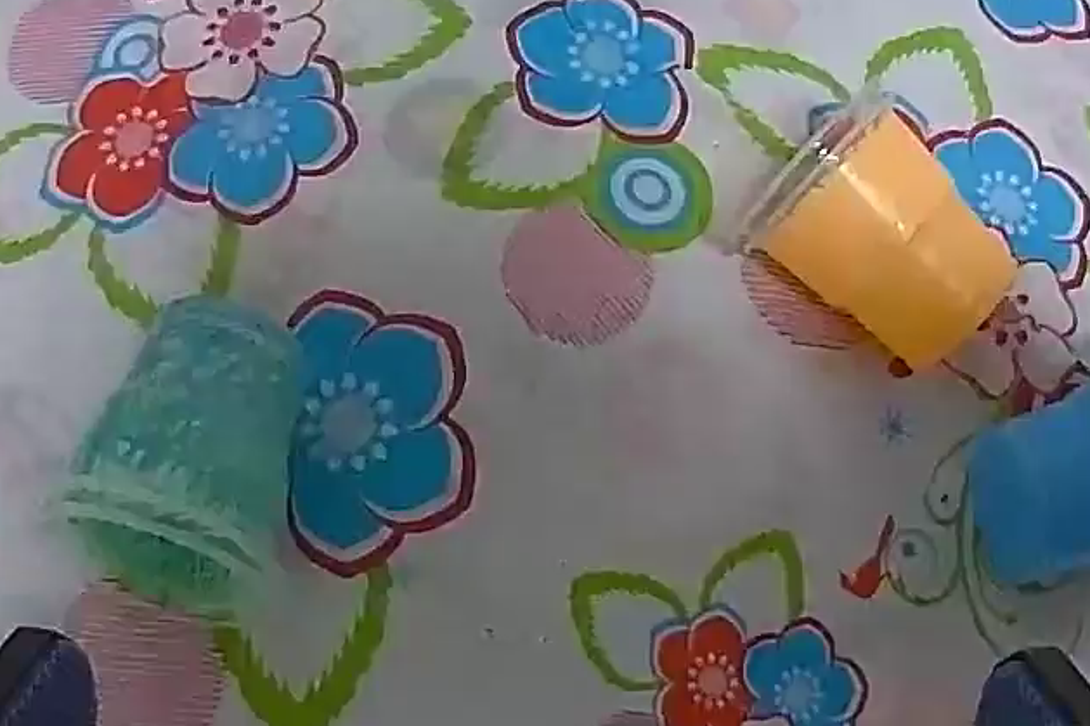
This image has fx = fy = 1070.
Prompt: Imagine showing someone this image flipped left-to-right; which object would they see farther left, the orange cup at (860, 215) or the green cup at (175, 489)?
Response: the orange cup

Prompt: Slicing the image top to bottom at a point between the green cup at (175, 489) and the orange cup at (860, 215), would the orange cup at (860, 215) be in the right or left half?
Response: right

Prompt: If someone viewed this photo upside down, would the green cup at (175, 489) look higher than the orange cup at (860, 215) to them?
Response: yes

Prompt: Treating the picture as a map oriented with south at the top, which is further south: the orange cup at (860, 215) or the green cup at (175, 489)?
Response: the orange cup

